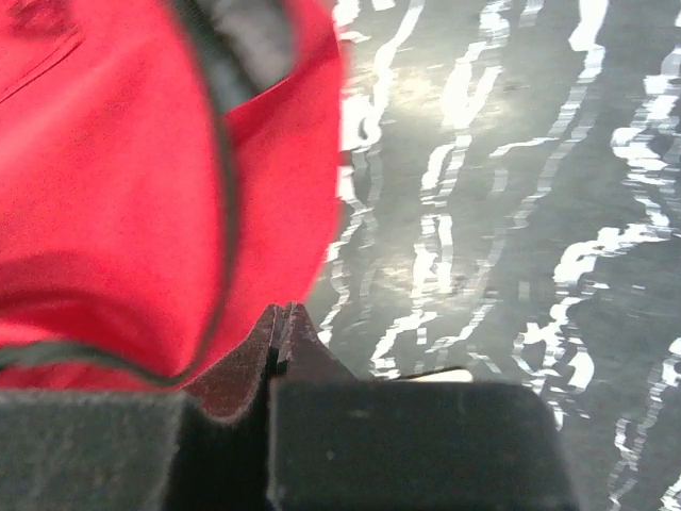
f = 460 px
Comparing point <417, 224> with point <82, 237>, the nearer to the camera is point <82, 237>.
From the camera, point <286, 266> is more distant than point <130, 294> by 3.7 centimeters.
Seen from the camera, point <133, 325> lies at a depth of 23.7 centimeters.
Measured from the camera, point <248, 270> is 26.3 centimeters away.
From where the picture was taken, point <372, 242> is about 28.7 centimeters away.
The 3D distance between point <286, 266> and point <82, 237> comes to 11.0 centimeters.
